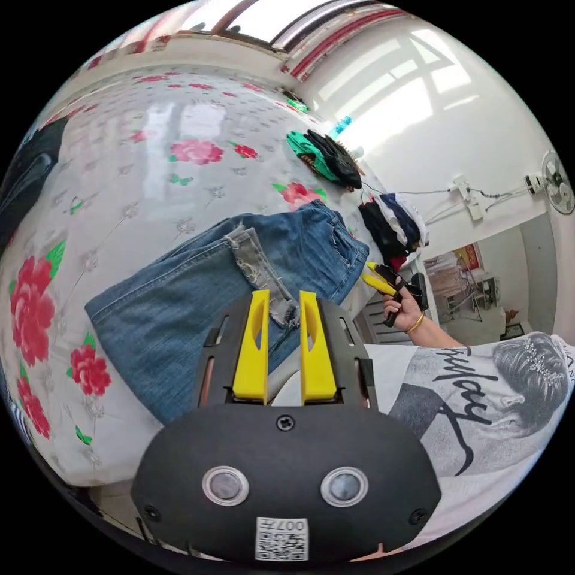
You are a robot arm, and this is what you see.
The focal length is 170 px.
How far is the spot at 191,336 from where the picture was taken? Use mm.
Roughly 210 mm.
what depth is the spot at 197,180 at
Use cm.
The spot at 197,180 sits about 28.5 cm away.
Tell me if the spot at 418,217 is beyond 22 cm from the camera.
yes
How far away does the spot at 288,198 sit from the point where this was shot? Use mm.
The depth is 432 mm.
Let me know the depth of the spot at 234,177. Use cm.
The camera is 34.4 cm from the spot at 234,177.
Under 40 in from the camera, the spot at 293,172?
yes
